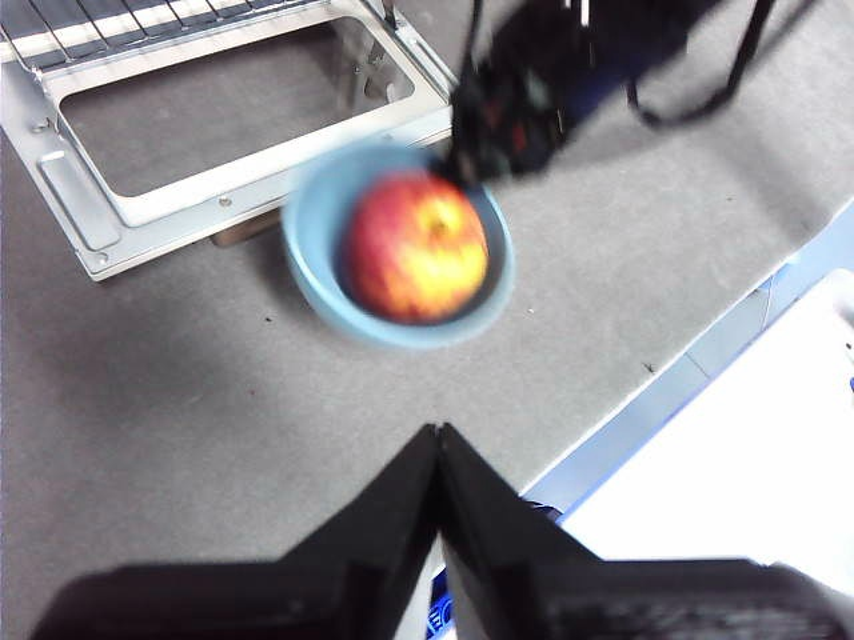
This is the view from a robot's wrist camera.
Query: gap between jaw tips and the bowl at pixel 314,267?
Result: approximately 21.2 centimetres
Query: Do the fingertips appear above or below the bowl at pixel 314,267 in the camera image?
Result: below
